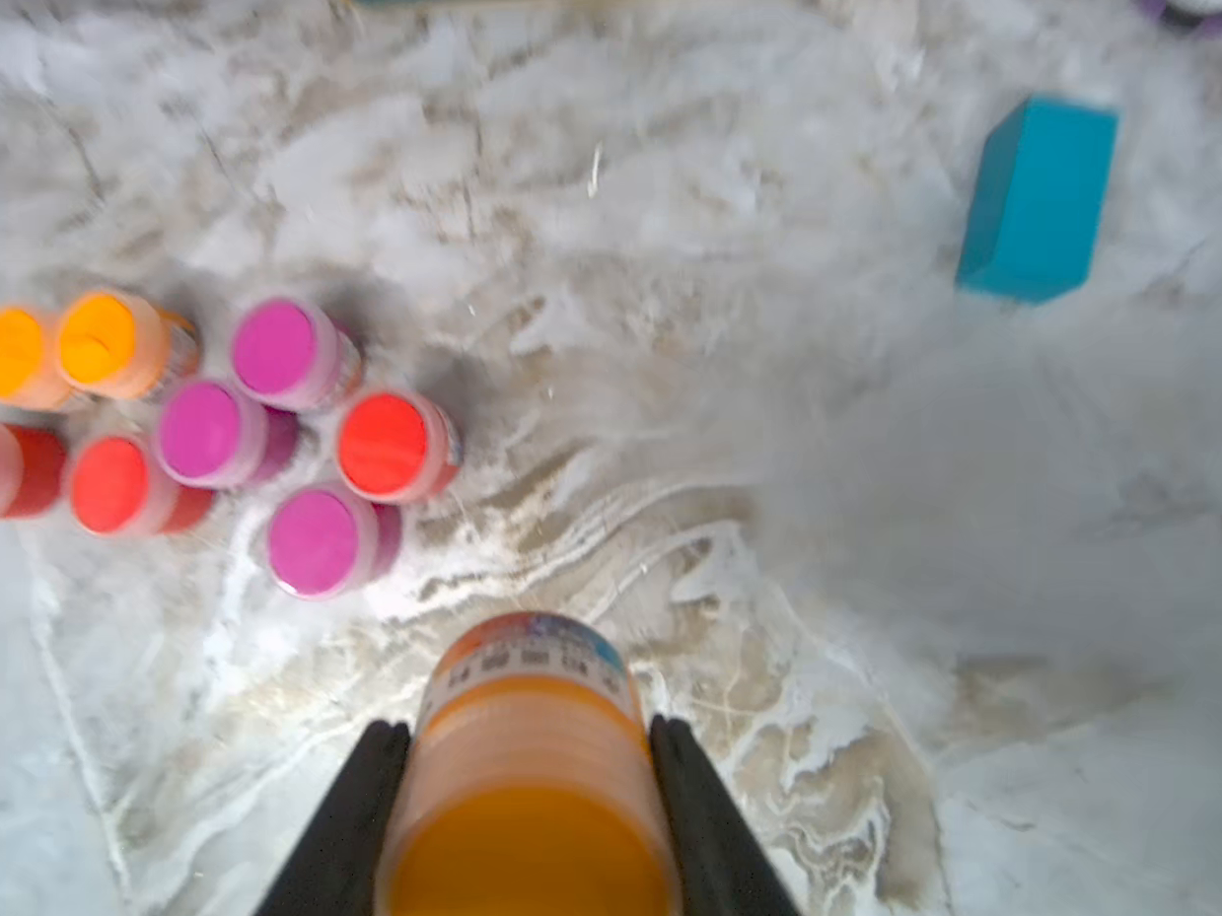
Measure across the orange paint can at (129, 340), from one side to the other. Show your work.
Real size ≈ 3.3 cm
Opposite edges: (115, 397), (140, 298)
Size in the image = √((140 − 115)² + (397 − 298)²) = 102 px
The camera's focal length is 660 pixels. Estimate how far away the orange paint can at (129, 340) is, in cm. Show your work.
Depth = focal length × real size ÷ size in the image = 660 × 3.3 ÷ 102 = 21.4 cm
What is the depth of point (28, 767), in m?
0.24
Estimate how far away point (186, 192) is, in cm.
26.8
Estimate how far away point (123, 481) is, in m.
0.22
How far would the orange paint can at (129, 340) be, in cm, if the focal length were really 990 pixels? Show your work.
Depth = focal length × real size ÷ size in the image = 990 × 3.3 ÷ 102 = 32.0 cm
